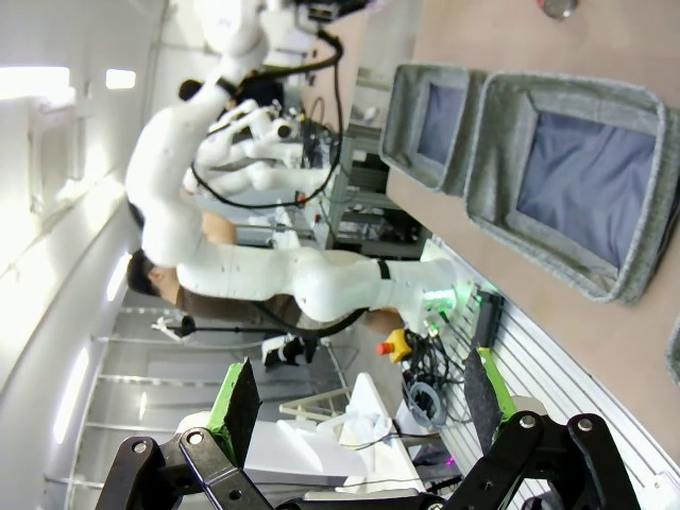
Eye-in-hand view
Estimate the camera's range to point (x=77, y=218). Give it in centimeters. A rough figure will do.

Looks like 276 cm.

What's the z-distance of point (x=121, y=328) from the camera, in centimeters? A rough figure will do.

I'd estimate 391 cm.

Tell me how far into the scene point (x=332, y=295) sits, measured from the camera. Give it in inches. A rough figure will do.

Roughly 31 in from the viewpoint.

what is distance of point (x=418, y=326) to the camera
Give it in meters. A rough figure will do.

0.95 m, roughly.

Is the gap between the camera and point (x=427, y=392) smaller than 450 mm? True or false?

False

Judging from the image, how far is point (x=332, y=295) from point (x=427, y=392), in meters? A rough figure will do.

Roughly 0.40 m in a straight line.

